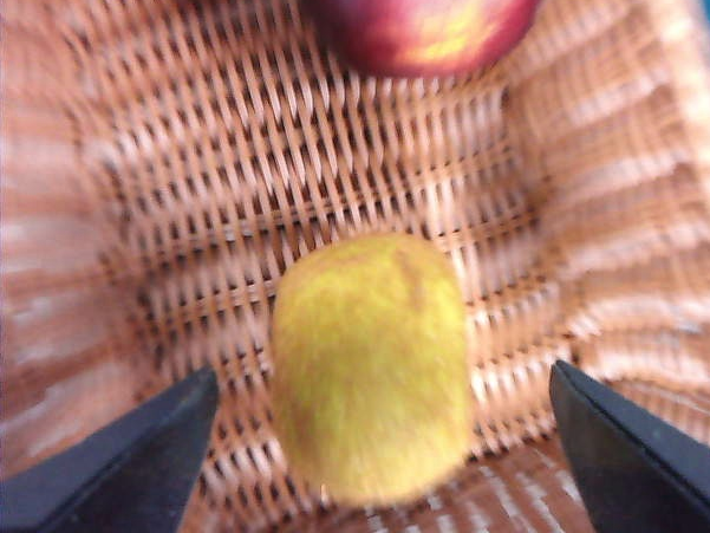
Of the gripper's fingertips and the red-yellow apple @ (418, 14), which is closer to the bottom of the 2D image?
the gripper's fingertips
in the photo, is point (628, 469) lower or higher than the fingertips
lower
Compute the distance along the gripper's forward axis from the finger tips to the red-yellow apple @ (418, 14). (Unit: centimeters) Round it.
4 centimeters
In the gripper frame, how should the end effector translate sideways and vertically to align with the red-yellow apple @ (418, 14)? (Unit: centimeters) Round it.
right: 1 centimeter, up: 8 centimeters
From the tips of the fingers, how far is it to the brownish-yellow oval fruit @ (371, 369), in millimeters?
5 millimeters
